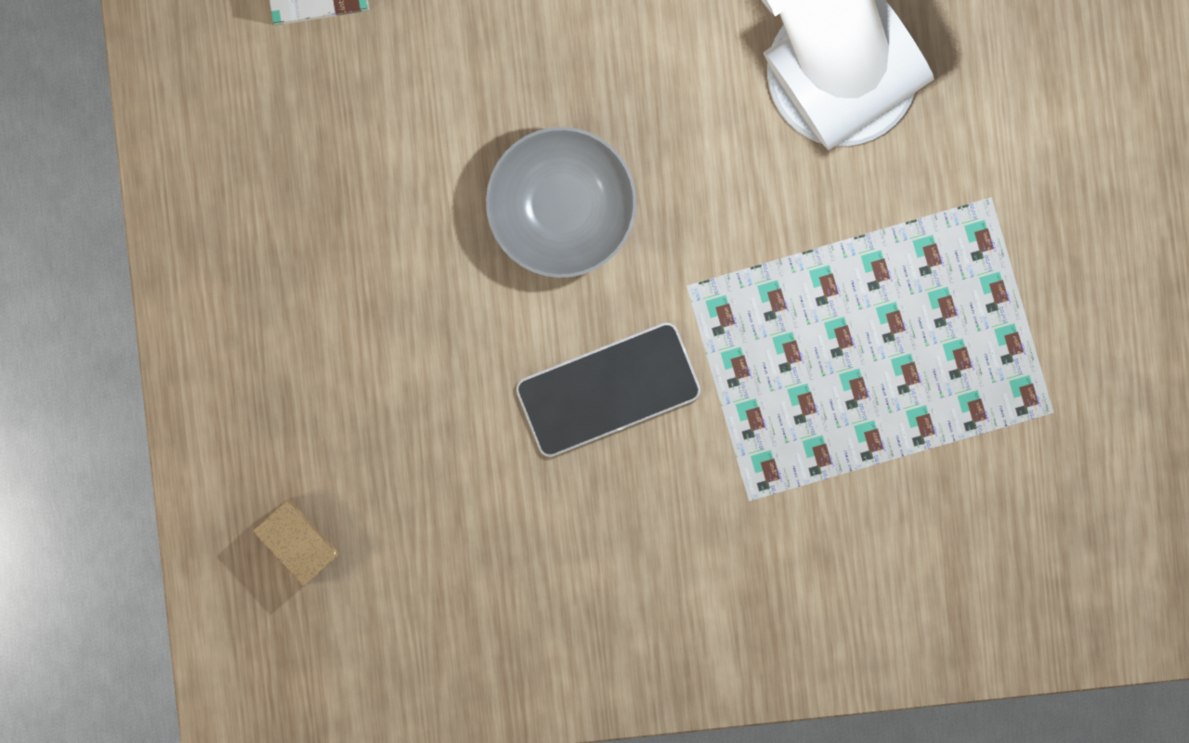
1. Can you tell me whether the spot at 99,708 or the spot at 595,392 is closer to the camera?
The spot at 595,392
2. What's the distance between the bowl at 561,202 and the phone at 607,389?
0.18 m
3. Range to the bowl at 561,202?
4.49 m
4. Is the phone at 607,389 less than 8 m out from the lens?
Yes
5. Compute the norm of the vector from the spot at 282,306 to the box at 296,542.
0.22 m
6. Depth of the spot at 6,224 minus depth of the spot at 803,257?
0.93 m
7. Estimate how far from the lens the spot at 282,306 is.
4.50 m
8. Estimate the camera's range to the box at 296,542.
4.47 m
